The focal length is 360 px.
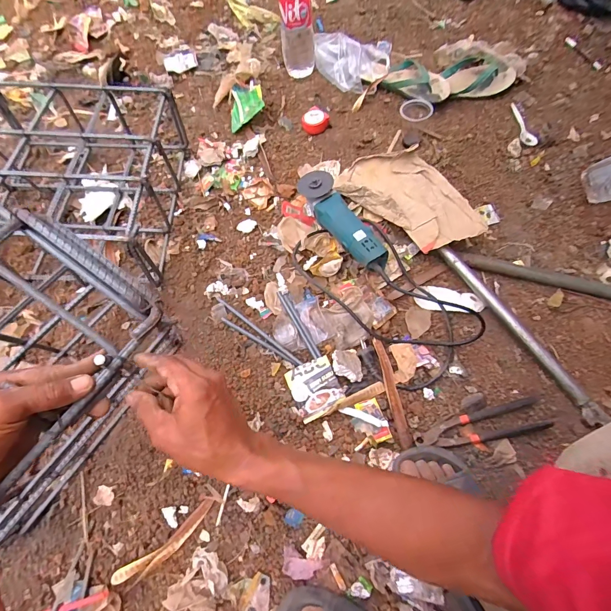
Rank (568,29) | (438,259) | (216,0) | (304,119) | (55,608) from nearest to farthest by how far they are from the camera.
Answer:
(55,608) → (438,259) → (304,119) → (568,29) → (216,0)

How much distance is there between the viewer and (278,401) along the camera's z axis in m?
0.623

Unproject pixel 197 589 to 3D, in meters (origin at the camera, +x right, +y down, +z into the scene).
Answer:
(-0.155, 0.409, 0.513)

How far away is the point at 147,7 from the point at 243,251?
922 millimetres

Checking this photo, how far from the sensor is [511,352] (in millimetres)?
644

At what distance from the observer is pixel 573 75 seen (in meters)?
0.950

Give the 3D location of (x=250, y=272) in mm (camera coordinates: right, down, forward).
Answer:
(-116, -70, 741)

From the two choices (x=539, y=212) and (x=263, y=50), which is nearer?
(x=539, y=212)

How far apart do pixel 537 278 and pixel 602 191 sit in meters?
0.255

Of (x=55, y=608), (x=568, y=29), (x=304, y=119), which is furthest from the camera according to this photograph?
(x=568, y=29)

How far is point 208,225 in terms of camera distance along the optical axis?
2.602ft

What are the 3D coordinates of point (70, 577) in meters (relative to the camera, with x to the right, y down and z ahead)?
(-0.349, 0.405, 0.529)

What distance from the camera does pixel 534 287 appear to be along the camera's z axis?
69.8 centimetres

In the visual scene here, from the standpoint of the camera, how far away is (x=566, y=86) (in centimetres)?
92.5

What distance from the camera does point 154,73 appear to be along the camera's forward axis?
1.018 m

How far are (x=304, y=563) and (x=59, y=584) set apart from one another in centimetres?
36.5

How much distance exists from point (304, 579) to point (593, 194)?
92.7cm

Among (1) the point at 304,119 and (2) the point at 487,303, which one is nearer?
(2) the point at 487,303

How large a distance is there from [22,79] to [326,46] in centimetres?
84.8

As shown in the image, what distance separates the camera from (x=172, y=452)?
0.297 metres

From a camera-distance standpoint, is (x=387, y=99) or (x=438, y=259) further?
(x=387, y=99)

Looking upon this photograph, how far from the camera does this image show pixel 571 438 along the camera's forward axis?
0.580 m

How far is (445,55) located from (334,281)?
77.9cm
